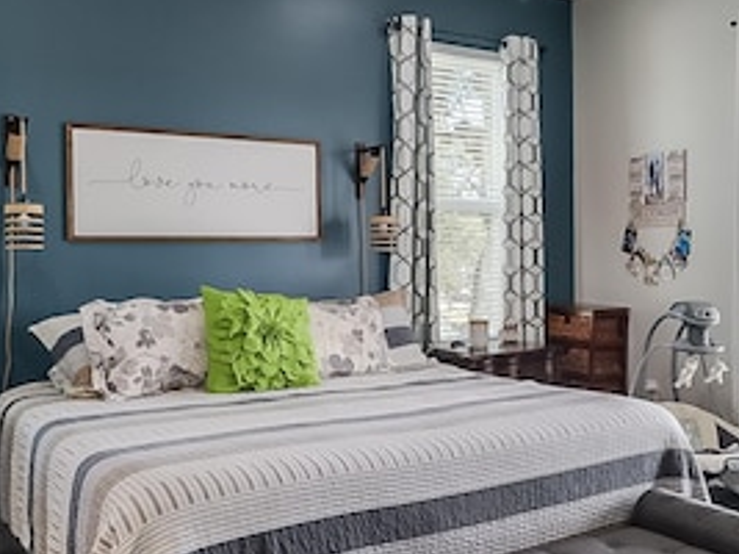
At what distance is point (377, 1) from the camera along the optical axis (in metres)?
4.69

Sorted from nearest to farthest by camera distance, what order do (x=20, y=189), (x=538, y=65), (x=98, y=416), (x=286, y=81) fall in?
(x=98, y=416) < (x=20, y=189) < (x=286, y=81) < (x=538, y=65)

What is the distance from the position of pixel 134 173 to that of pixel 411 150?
142 centimetres

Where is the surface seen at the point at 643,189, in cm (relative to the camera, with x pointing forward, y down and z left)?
(498, -50, -158)

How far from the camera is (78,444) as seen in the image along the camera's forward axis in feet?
8.41

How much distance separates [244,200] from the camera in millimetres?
4261

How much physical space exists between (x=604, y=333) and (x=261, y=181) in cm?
216

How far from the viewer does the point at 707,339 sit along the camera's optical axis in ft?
13.8

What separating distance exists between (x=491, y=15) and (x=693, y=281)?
191 cm

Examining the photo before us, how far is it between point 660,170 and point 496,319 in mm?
1255

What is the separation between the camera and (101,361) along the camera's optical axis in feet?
10.9

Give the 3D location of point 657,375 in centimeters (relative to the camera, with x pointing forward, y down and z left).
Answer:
(495, 56, -166)

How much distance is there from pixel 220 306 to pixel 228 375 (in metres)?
0.30

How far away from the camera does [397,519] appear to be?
90.4 inches

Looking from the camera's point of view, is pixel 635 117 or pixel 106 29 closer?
pixel 106 29

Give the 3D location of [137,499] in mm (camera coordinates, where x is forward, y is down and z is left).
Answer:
(2069, 513, 529)

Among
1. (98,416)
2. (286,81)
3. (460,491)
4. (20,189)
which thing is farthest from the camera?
(286,81)

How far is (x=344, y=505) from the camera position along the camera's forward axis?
2.23 metres

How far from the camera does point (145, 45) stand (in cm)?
403

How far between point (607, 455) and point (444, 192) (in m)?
2.49

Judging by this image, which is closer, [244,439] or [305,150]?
[244,439]

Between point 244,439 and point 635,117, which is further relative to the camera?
point 635,117

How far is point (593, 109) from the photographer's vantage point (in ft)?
17.4
